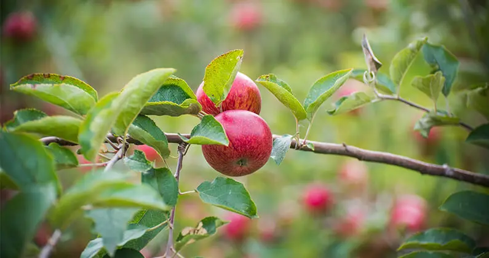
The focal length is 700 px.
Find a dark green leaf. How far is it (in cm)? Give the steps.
Pixel: (58, 91)
Endpoints: (10, 85), (96, 100)
Size in the image = √((96 − 10)² + (100 − 85)²) = 87 px
Actual size ≈ 8.5 cm
Depth = focal length × actual size / size in the image = 700 × 8.5 / 87 = 68.4 cm
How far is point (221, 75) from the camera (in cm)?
73.2
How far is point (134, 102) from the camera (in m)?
0.654
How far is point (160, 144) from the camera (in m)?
0.711
